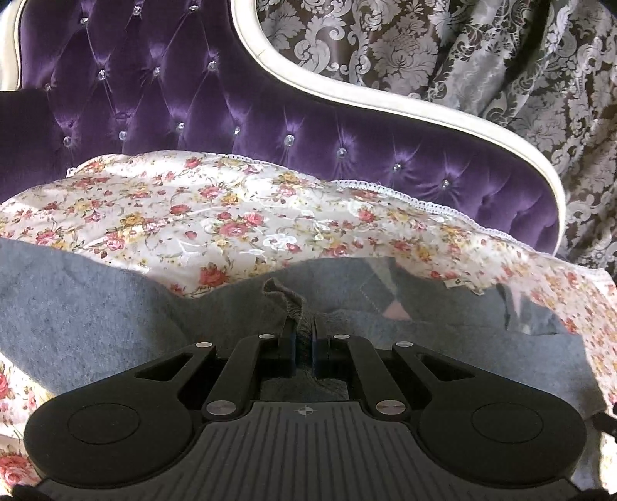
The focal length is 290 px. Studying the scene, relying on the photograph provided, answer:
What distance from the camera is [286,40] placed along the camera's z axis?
380 millimetres

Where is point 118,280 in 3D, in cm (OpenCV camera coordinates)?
(-13.8, 1.7, 17.9)

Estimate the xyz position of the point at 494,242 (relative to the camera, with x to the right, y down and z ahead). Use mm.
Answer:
(296, -22, 381)

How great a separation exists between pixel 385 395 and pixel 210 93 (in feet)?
1.523

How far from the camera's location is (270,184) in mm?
344

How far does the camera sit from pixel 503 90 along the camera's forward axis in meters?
0.348

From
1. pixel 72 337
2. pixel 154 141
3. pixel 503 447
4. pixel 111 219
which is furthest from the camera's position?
pixel 154 141

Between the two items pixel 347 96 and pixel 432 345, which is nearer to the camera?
pixel 432 345

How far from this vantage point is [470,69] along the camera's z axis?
0.346m

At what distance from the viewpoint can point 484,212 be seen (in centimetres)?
44.7

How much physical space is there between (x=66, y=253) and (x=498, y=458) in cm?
28.7

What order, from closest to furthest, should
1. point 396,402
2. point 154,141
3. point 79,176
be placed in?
1. point 396,402
2. point 79,176
3. point 154,141

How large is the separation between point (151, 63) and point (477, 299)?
0.554 metres

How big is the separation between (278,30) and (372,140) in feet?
0.828

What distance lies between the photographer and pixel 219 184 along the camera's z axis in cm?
33.2

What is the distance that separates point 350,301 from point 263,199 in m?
0.170

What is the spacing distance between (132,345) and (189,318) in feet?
0.141

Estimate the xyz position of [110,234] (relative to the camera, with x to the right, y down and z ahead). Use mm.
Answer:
(-181, -21, 223)

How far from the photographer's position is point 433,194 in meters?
0.440

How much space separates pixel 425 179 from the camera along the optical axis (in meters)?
0.433

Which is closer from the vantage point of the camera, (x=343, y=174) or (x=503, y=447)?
(x=503, y=447)

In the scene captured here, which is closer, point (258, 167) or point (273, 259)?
point (273, 259)

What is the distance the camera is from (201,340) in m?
0.160
